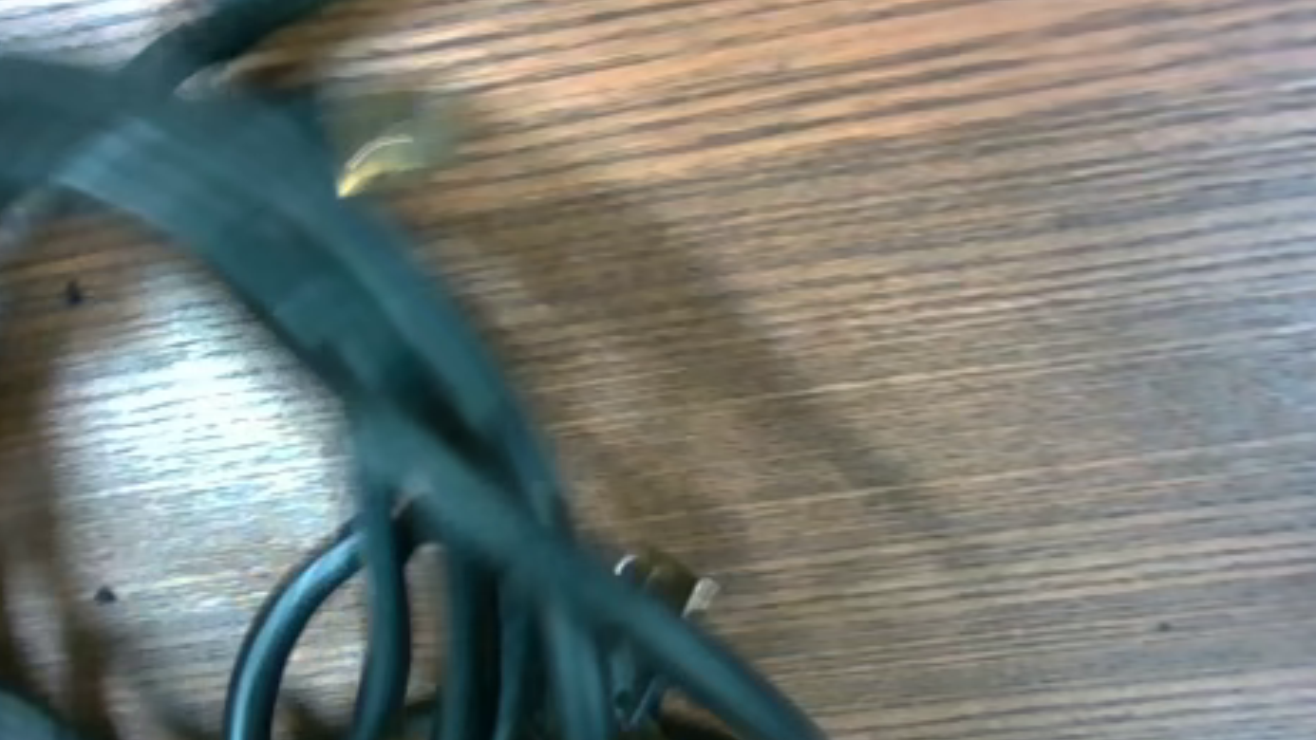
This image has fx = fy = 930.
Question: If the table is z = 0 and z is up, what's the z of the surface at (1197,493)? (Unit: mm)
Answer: Roughly 0mm.

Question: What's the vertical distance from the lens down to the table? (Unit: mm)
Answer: Roughly 128mm.

